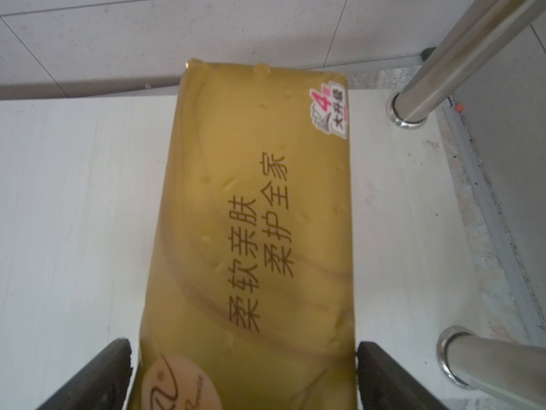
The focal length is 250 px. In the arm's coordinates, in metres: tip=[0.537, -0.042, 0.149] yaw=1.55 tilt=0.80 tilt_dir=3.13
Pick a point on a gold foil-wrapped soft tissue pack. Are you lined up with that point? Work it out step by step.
Gold foil-wrapped soft tissue pack: pixel (246, 337)
Going straight down, the gripper lands at: (243, 350)
Gap right in the picture ≈ 0.002 m
Gap up in the picture ≈ 0.006 m
Picture right, in the arm's axes = (cos(yaw), sin(yaw)) = (cos(1.55), sin(1.55)) = (0.021, 1.000)
Picture up, in the arm's axes = (-sin(yaw), cos(yaw)) = (-1.000, 0.021)
Move = gap right × picture right + gap up × picture up = 0.002 × (0.021, 1.000) + 0.006 × (-1.000, 0.021) = (-0.006, 0.002) m
Goal = tip + move = (0.537, -0.042) + (-0.006, 0.002) = (0.531, -0.040) m
Length of the move = √((-0.006)² + 0.002²) = 0.006 m
Lined up (within 0.02 m)? 0.006 < 0.02, so yes
